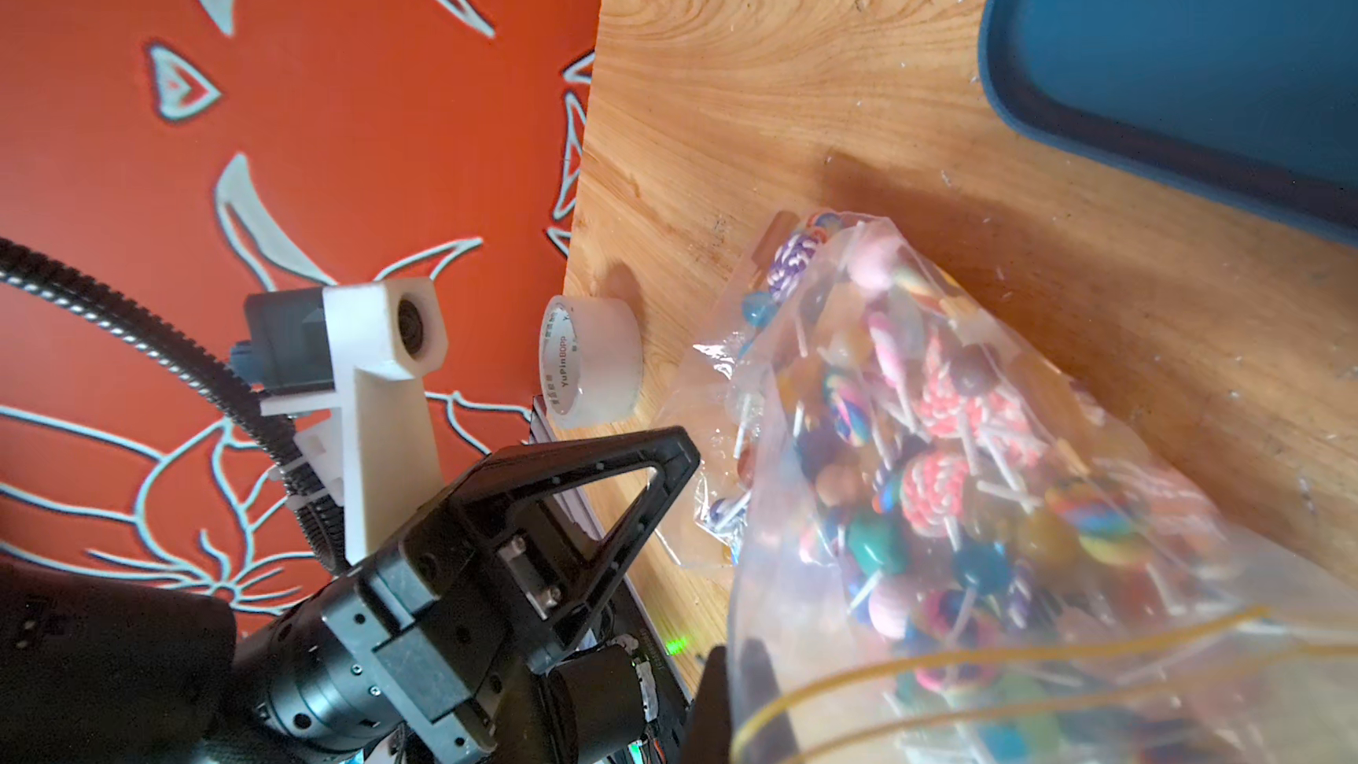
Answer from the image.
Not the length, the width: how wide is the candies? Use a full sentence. Width-wise, the candies comes in at 1.7 cm.
